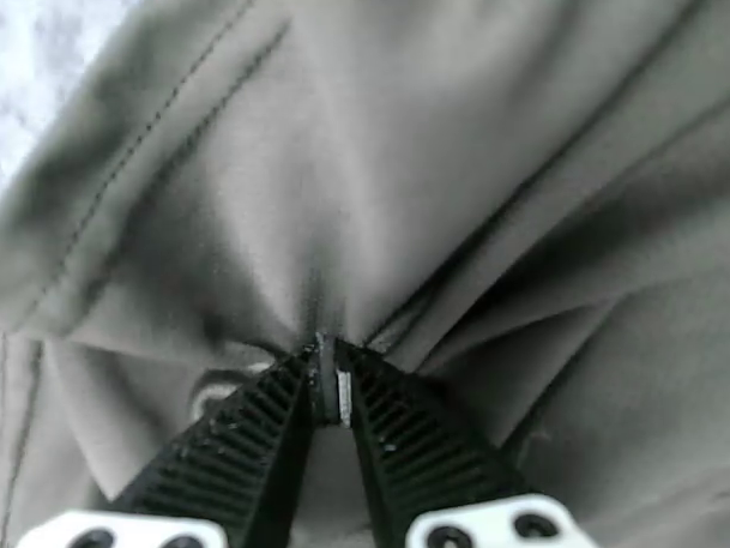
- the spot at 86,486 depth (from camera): 15 cm
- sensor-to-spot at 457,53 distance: 9 cm
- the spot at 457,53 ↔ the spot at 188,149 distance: 5 cm
